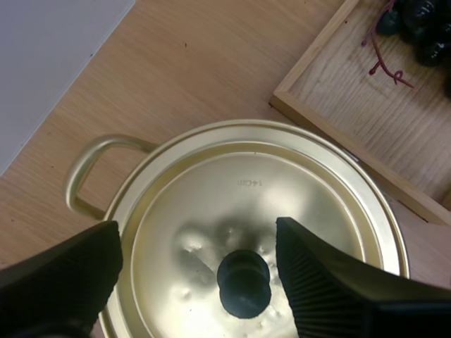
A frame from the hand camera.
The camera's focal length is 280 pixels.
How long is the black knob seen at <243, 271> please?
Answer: 1.3 in.
